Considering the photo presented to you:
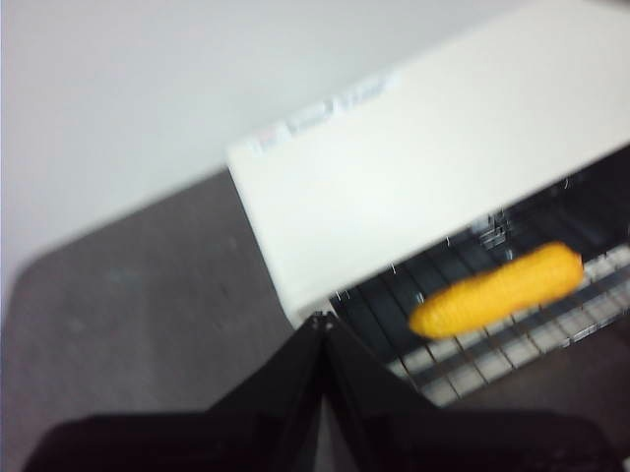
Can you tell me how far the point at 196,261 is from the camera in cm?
63.4

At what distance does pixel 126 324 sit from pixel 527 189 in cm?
51.7

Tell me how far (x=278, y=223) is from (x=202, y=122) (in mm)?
434

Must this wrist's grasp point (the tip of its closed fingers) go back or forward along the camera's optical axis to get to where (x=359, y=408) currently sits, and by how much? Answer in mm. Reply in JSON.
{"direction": "back", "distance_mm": 44}

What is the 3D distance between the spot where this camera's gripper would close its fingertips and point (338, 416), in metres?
0.026

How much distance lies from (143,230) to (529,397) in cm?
59.4

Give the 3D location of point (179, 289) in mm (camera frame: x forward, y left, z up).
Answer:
(605, 193, -72)

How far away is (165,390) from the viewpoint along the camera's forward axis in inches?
19.75

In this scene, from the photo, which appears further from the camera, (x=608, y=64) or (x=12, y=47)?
(x=12, y=47)

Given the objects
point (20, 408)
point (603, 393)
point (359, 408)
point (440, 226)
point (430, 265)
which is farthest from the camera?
point (20, 408)

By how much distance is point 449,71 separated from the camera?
39.6 centimetres

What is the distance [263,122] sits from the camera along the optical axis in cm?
72.7

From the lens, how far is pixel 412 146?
339 millimetres

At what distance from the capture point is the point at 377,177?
1.068 feet

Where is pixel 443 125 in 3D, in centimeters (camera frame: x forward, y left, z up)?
(34.5, -9.3, 8.6)

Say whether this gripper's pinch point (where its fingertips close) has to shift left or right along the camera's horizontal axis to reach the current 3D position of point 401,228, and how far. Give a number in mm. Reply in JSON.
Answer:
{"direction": "right", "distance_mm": 49}

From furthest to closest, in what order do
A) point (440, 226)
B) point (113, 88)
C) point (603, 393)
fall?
point (113, 88) > point (603, 393) > point (440, 226)

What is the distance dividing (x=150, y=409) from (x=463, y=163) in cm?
41.6

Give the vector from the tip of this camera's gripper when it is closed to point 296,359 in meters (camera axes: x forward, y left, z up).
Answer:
(-0.025, 0.007, 0.003)

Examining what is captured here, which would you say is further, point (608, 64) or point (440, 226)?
point (608, 64)

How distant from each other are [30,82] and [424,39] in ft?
1.891

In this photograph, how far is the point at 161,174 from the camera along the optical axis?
28.68 inches

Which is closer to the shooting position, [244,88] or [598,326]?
[598,326]

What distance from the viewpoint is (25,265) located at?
75.5 centimetres

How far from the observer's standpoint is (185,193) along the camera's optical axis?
0.761 meters

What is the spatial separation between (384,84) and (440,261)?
0.195 m

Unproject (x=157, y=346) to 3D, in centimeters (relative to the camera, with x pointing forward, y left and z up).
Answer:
(55.0, 20.3, -13.5)
